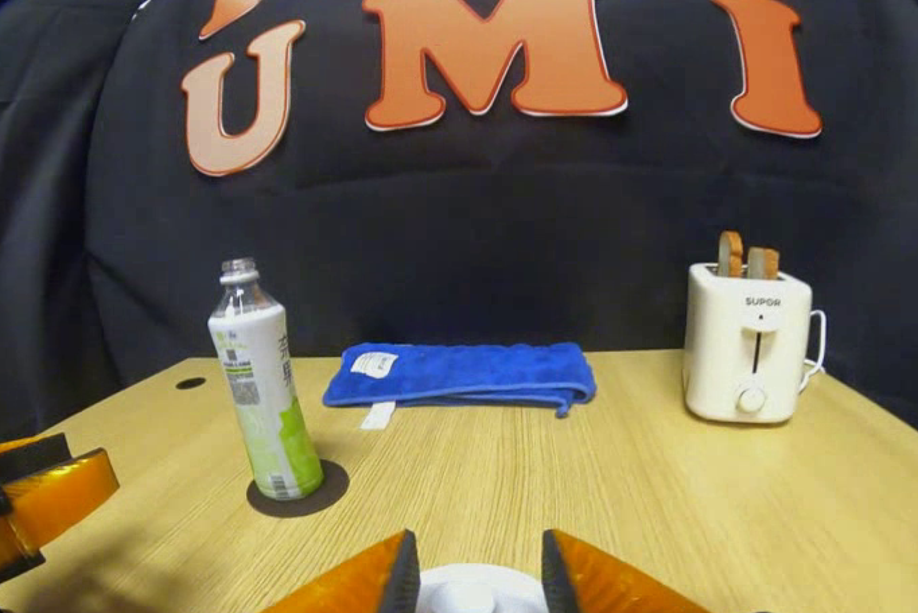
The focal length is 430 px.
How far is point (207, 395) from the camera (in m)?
0.60
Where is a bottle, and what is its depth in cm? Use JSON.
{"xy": [251, 341], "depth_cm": 26.9}
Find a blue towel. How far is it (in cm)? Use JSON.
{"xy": [389, 372], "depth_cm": 58.3}
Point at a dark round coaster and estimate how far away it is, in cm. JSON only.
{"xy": [299, 507], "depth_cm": 31.0}
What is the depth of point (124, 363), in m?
0.89
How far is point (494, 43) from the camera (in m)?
0.48
